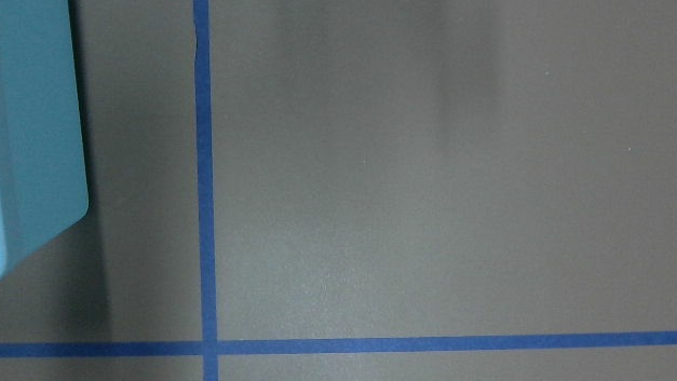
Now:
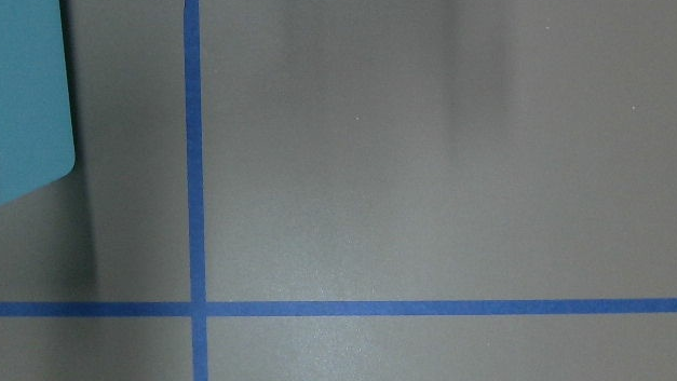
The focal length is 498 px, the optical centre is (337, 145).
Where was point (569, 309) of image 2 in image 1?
[572, 343]
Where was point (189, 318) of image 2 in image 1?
[201, 358]
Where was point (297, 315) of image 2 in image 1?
[306, 353]
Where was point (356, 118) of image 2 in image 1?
[362, 160]
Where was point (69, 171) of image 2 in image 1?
[84, 214]
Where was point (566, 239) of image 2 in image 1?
[567, 274]
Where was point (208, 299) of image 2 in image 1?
[219, 338]
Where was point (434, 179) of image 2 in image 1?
[438, 218]
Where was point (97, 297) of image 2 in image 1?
[111, 337]
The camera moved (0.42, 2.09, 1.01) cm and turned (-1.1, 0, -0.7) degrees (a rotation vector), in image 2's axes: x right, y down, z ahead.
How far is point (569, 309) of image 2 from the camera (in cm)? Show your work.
Same point in image 1: (572, 343)
Lens distortion: small
Without the rotation = (572, 343) rotated by (1.1, 0, 0.7) degrees = (568, 335)
Disparity in y = 335 − 309 = 26 px
Pixels from centre = 335 − 145 = 190 px
Depth = (focal length × move down − pixels from centre × move ahead) ÷ disparity = (498 × 2.09 − 190 × 1.01) ÷ 26 = (1040.82 − 191.9) ÷ 26 = 848.92 ÷ 26 = 32.7 cm
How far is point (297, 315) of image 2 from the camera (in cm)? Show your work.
Same point in image 1: (306, 353)
Lens distortion: small
Without the rotation = (306, 353) rotated by (1.1, 0, 0.7) degrees = (304, 341)
Disparity in y = 341 − 315 = 26 px
Pixels from centre = 341 − 145 = 196 px
Depth = (focal length × move down − pixels from centre × move ahead) ÷ disparity = (498 × 2.09 − 196 × 1.01) ÷ 26 = (1040.82 − 197.96) ÷ 26 = 842.86 ÷ 26 = 32.4 cm
